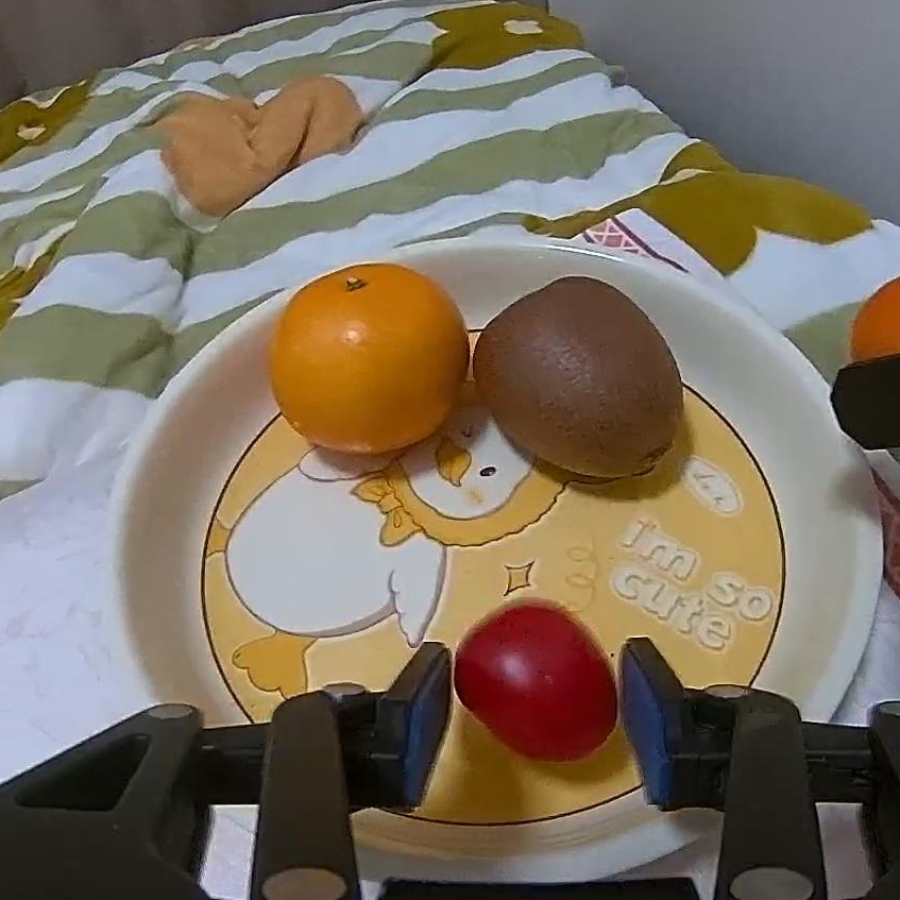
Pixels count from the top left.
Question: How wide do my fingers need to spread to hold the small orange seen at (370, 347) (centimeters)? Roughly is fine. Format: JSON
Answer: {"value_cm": 6}

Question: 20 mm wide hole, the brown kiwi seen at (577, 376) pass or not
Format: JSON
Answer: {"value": false}

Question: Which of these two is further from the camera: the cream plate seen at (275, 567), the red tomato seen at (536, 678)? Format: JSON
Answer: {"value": "cream plate"}

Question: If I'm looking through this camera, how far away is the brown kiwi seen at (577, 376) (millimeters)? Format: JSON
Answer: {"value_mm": 209}

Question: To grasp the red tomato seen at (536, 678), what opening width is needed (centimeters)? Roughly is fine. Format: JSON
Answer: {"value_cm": 3}

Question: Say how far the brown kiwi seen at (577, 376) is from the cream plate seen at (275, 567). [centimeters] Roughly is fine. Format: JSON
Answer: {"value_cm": 10}

